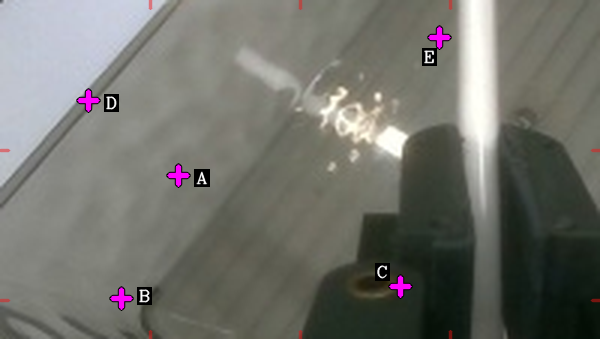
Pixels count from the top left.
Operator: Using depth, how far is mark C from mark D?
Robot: roughly 13.5cm
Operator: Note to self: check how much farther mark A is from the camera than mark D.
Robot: roughly 3.8cm
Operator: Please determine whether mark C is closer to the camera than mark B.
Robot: yes
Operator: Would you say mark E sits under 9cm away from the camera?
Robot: no
